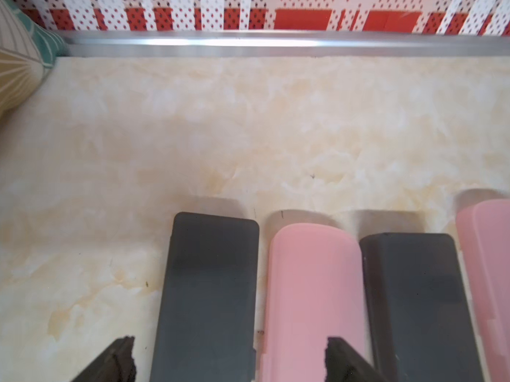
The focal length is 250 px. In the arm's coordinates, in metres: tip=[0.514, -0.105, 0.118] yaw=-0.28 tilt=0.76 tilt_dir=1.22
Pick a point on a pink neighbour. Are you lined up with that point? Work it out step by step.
Pink neighbour: at (308, 298)
Spot straight below the gripper: (218, 323)
Offset right in the image ~ 0.070 m
Offset up in the image ~ 0.015 m
Image right, in the arm's axes = (cos(yaw), sin(yaw)) = (cos(-0.28), sin(-0.28)) = (0.961, -0.276)
Image up, in the arm's axes = (-sin(yaw), cos(yaw)) = (0.276, 0.961)
Move = offset right * image right + offset up * image up = 0.070 * (0.961, -0.276) + 0.015 * (0.276, 0.961) = (0.071, -0.005) m
New position = tip + move = (0.514, -0.105) + (0.071, -0.005) = (0.585, -0.110) m
Distance to move = sqrt(0.071**2 + (-0.005)**2) = 0.071 m
Lined up (within 0.02 m)? 0.071 >= 0.02, so no
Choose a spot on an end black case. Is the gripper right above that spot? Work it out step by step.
End black case: at (206, 298)
Spot straight below the gripper: (218, 323)
Offset right in the image ~ -0.009 m
Offset up in the image ~ 0.015 m
Image right, in the arm's axes = (cos(yaw), sin(yaw)) = (cos(-0.28), sin(-0.28)) = (0.961, -0.276)
Image up, in the arm's axes = (-sin(yaw), cos(yaw)) = (0.276, 0.961)
Move = offset right * image right + offset up * image up = -0.009 * (0.961, -0.276) + 0.015 * (0.276, 0.961) = (-0.005, 0.017) m
New position = tip + move = (0.514, -0.105) + (-0.005, 0.017) = (0.509, -0.088) m
Distance to move = sqrt((-0.005)**2 + 0.017**2) = 0.018 m
Lined up (within 0.02 m)? 0.018 < 0.02, so yes
